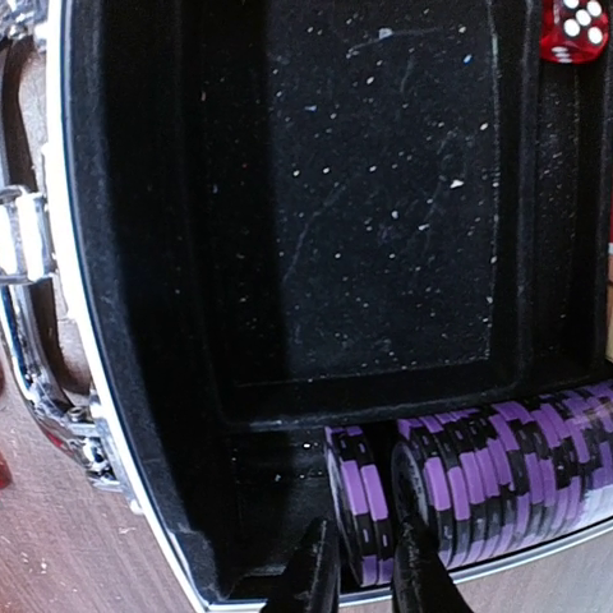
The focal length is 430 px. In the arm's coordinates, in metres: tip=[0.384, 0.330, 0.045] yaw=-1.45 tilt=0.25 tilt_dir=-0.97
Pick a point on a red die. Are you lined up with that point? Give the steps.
Red die: pixel (575, 24)
Going straight down, the gripper lands at: (343, 466)
Gap right in the picture ≈ 0.050 m
Gap up in the picture ≈ 0.115 m
Picture right, in the arm's axes = (cos(yaw), sin(yaw)) = (cos(-1.45), sin(-1.45)) = (0.121, -0.993)
Picture up, in the arm's axes = (-sin(yaw), cos(yaw)) = (0.993, 0.121)
Move = gap right × picture right + gap up × picture up = 0.050 × (0.121, -0.993) + 0.115 × (0.993, 0.121) = (0.120, -0.036) m
New position = tip + move = (0.384, 0.330) + (0.120, -0.036) = (0.504, 0.294) m
Distance to move = √(0.120² + (-0.036)²) = 0.125 m
Lined up (within 0.02 m)? 0.125 ≥ 0.02, so no
